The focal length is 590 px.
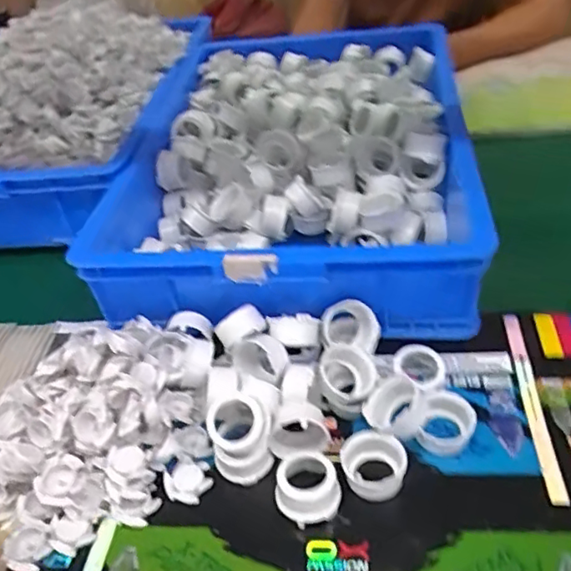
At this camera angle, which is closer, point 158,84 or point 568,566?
point 568,566

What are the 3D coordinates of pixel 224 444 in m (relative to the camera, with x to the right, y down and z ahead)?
(-0.051, 0.134, 0.497)

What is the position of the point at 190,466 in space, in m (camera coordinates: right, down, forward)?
(-0.085, 0.162, 0.528)

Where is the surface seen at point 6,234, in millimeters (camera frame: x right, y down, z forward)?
(-389, -70, 822)

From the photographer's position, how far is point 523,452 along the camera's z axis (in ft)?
1.65

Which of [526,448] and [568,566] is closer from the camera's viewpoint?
[568,566]

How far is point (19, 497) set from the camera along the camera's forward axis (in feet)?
1.73

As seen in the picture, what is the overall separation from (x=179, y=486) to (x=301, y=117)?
0.56 metres

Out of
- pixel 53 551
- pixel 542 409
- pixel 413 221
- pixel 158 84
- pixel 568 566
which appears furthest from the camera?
pixel 158 84

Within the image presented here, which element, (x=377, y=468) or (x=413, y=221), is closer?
(x=377, y=468)

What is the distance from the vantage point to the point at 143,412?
536 millimetres

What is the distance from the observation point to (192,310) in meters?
0.62

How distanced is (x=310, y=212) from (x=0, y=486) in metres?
0.44

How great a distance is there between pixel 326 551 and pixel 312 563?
0.01 m

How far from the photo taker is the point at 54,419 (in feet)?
1.76

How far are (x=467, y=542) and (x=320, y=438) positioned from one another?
0.15 meters

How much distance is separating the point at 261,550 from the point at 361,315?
0.792 feet

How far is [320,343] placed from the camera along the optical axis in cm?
59.3

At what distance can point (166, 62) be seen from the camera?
1016 mm

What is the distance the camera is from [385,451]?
20.20 inches

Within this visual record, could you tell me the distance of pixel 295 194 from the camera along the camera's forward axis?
2.395 ft

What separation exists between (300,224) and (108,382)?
0.32m

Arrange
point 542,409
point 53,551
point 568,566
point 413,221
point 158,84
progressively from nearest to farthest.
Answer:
point 568,566
point 53,551
point 542,409
point 413,221
point 158,84
